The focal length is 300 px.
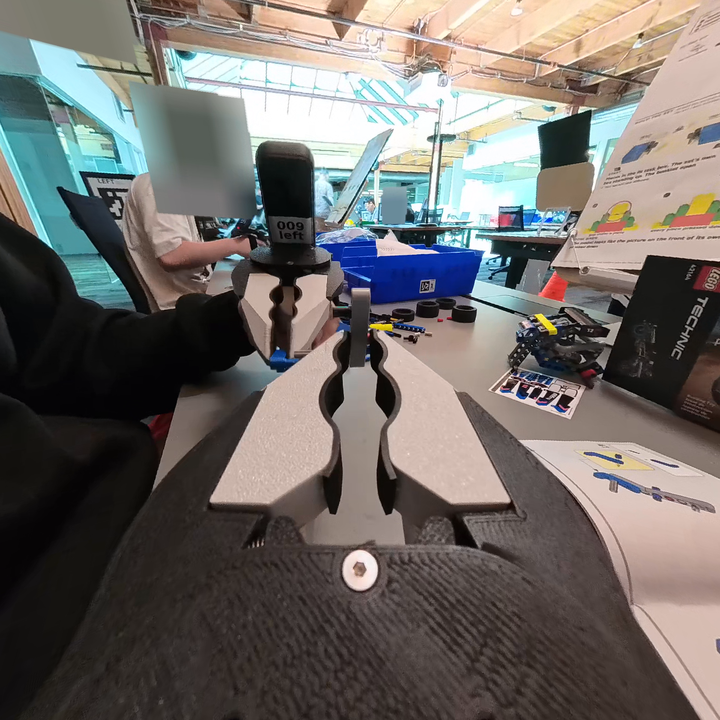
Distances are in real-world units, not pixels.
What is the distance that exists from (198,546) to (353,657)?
3.3 centimetres

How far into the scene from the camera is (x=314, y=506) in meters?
0.072

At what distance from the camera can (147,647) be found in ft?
0.136

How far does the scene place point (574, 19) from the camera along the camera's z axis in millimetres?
4360

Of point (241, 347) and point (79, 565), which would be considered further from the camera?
point (241, 347)

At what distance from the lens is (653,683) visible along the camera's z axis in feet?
0.137

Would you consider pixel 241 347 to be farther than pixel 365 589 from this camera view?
Yes

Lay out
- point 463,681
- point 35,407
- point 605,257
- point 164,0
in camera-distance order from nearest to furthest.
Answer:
point 463,681 < point 35,407 < point 605,257 < point 164,0

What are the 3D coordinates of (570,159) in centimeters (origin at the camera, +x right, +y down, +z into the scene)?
(116.3, -110.7, 166.8)

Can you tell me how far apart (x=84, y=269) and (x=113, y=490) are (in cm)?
543.0

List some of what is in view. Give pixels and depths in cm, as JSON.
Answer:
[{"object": "grey beam", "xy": [359, 327], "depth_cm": 13.3}, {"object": "sticker sheet", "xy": [537, 391], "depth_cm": 33.4}, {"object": "part-built blue model", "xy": [557, 342], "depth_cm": 36.1}, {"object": "worktop", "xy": [467, 370], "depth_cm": 38.0}]

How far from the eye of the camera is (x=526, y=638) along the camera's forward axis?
43mm

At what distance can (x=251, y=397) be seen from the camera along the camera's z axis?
0.300 ft

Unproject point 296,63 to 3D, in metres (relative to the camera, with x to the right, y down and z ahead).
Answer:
(-0.898, -4.209, 4.294)

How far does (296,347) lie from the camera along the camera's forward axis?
18.9 centimetres

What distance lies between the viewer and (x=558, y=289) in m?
3.185

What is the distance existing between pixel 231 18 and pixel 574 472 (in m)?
6.118

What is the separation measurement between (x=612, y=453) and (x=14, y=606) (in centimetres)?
38.2
